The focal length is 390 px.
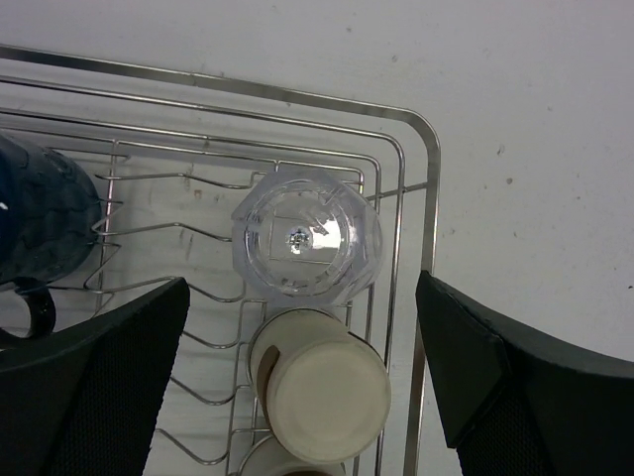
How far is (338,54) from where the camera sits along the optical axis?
0.313 meters

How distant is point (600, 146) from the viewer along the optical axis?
1.163 ft

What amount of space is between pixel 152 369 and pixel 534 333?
0.110m

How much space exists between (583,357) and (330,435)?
0.486 feet

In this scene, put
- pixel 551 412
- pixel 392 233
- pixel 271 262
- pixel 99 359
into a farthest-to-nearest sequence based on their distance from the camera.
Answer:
pixel 392 233 > pixel 271 262 > pixel 99 359 > pixel 551 412

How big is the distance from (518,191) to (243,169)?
0.779 ft

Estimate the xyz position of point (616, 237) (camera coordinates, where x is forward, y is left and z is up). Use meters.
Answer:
(0.354, -0.272, 0.003)

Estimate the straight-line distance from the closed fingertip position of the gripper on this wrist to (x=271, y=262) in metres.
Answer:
0.040

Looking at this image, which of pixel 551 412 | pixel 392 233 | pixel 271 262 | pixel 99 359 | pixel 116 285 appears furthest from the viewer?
pixel 392 233

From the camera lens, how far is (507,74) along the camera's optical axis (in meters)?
0.340

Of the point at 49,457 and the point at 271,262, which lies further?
the point at 271,262

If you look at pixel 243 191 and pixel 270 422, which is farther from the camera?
pixel 243 191

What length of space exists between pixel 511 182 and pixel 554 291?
0.340 ft

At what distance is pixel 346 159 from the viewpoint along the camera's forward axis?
311 millimetres

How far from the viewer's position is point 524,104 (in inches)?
13.46

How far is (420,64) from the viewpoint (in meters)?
0.325

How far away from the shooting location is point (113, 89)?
280 millimetres

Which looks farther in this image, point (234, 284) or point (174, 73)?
point (234, 284)

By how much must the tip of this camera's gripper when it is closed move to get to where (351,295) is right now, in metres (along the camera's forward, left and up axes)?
(0.044, -0.022, -0.002)

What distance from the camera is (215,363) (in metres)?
0.288

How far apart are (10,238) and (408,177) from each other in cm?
26.4

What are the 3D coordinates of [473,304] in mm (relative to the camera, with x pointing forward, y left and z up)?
(111, -43, -18)

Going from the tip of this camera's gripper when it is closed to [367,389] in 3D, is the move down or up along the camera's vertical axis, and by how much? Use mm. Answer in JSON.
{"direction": "down", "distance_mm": 51}

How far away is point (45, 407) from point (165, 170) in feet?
0.772

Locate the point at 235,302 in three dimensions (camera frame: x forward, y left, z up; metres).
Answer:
(0.292, 0.067, -0.047)

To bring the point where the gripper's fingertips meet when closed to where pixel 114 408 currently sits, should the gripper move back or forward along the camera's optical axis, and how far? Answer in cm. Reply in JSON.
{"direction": "back", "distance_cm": 4.8}

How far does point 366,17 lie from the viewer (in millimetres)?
318
